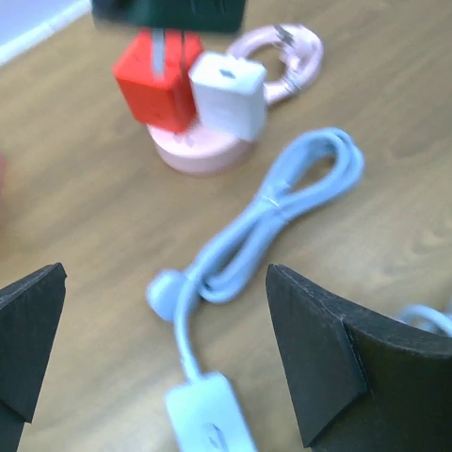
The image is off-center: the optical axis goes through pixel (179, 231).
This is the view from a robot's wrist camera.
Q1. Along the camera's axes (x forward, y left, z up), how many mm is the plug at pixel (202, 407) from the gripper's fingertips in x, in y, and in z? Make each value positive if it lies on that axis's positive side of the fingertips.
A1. (86, -21, -97)

